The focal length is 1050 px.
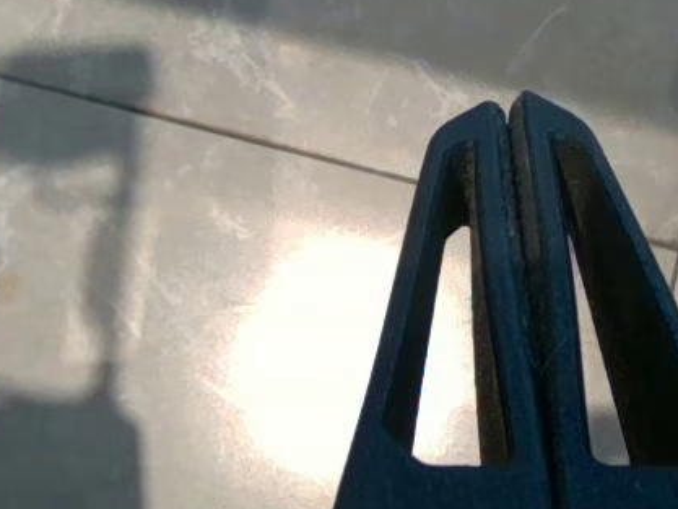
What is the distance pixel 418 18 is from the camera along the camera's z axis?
678mm

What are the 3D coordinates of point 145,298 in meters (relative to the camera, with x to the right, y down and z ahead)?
(-0.122, 0.028, 0.682)

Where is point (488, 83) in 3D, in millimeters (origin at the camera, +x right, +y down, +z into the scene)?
(93, -104, 632)

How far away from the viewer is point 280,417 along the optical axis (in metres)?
0.662

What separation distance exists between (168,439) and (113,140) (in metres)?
0.197

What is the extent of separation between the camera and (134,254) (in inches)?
27.02

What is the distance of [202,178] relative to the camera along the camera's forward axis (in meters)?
0.686

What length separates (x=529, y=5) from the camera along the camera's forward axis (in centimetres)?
66.8

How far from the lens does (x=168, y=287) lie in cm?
68.1

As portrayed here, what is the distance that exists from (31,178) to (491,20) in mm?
320

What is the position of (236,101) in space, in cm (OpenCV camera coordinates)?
(-6.6, -10.0, 68.8)

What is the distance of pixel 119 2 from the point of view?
0.707m

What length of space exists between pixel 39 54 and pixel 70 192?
0.098 metres

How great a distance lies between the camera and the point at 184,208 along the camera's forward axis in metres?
0.685

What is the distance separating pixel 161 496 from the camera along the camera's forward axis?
0.666m
